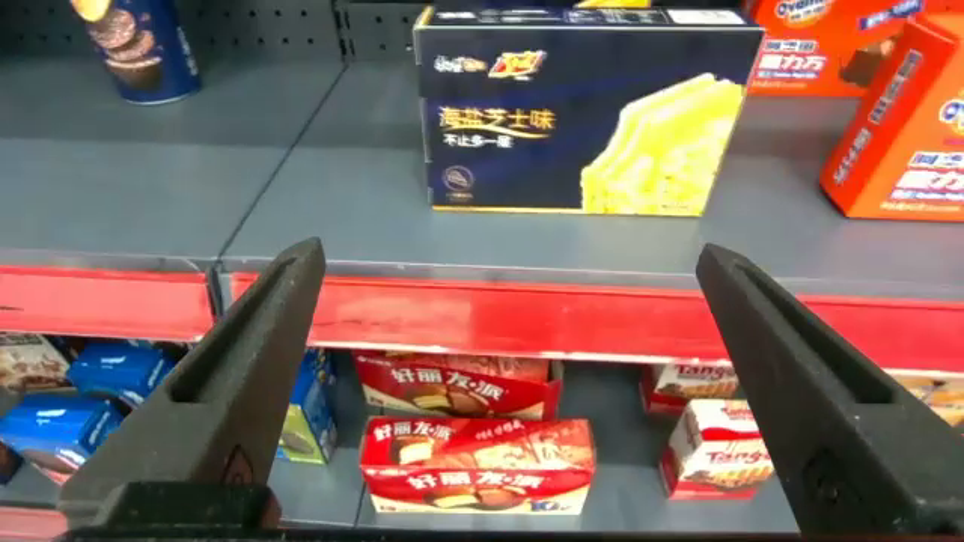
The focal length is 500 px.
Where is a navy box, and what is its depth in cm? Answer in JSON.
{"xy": [586, 112], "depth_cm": 27.0}
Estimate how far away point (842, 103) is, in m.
0.44
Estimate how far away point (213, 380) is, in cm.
8.2
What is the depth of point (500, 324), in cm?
27.5
